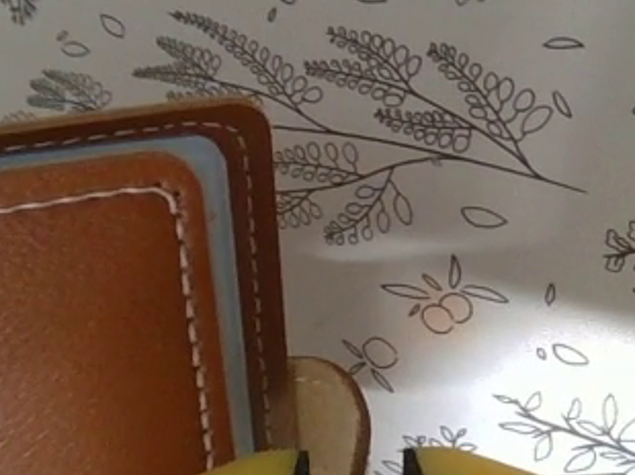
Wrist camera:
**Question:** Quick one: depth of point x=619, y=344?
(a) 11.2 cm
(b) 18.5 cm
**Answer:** a

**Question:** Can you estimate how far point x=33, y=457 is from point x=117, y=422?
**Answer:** 0.9 cm

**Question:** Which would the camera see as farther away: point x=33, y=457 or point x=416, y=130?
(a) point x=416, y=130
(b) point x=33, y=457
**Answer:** a

